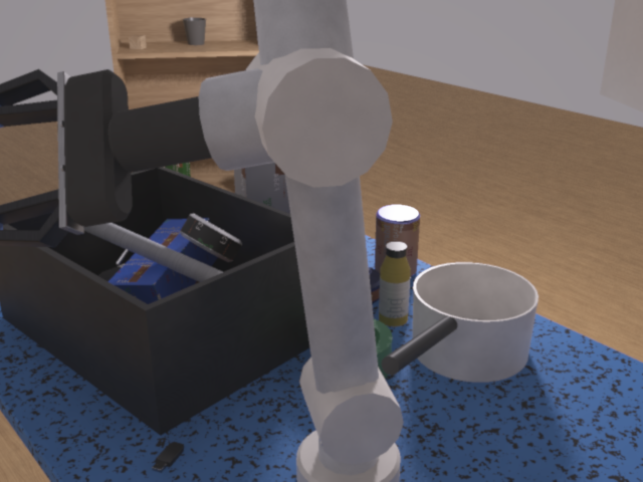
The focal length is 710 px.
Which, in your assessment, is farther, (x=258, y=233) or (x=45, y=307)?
(x=258, y=233)

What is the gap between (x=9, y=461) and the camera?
6.593ft

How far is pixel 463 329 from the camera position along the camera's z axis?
2.979 ft

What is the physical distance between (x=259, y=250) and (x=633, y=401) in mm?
564

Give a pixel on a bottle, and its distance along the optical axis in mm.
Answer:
(394, 286), 1039 mm

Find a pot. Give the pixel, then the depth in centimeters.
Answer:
[469, 338], 91.1 centimeters

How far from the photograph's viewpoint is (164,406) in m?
0.839

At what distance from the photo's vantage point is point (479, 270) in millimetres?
1049

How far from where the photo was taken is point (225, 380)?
0.904m

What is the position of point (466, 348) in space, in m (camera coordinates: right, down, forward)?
(0.189, 0.141, 0.919)

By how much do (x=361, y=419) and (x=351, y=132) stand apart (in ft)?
1.104

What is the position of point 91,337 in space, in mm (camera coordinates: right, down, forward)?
(-284, 120, 896)

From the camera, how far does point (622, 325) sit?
2.636 meters

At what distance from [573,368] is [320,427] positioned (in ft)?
1.462

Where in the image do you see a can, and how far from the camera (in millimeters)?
(210, 238), 978 millimeters

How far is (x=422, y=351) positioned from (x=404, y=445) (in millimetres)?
112

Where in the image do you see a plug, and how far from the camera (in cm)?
(168, 456), 80.5 cm

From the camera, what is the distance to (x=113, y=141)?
19.70 inches

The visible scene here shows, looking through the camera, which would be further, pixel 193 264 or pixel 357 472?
pixel 193 264

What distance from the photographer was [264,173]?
1.223 metres
